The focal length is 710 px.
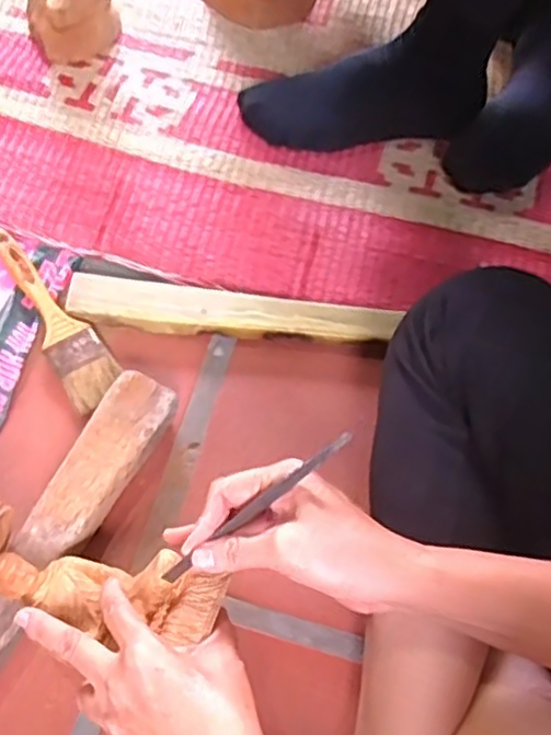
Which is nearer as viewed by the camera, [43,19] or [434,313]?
[434,313]

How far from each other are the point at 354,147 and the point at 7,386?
39.6cm

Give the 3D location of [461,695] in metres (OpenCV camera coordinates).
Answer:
(0.108, 0.192, 0.404)

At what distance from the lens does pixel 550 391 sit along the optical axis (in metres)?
0.466

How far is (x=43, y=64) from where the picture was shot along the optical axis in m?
0.729

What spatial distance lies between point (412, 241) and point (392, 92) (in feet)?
0.484

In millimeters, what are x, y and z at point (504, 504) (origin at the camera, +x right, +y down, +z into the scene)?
(136, 87, 445)

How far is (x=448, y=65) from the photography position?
0.714 m

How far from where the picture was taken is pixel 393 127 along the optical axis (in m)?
0.735

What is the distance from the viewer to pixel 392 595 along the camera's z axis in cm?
37.2

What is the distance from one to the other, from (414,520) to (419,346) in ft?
0.359

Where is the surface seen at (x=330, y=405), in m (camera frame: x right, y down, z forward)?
(0.041, 0.035, 0.584)

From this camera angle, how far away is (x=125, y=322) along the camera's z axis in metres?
0.591

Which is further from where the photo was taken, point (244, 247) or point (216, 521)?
point (244, 247)

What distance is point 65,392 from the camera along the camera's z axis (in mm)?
552

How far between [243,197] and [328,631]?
1.301 feet

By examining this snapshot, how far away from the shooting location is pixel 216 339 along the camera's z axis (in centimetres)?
60.3

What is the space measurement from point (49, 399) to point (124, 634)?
0.244 metres

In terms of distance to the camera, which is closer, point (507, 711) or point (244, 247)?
point (507, 711)

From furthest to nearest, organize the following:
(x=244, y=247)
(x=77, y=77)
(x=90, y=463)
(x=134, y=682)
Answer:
1. (x=77, y=77)
2. (x=244, y=247)
3. (x=90, y=463)
4. (x=134, y=682)

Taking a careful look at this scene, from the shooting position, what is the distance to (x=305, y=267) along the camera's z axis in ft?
2.133

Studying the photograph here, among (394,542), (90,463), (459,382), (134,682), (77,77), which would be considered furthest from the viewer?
(77,77)

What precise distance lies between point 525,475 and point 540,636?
111 mm
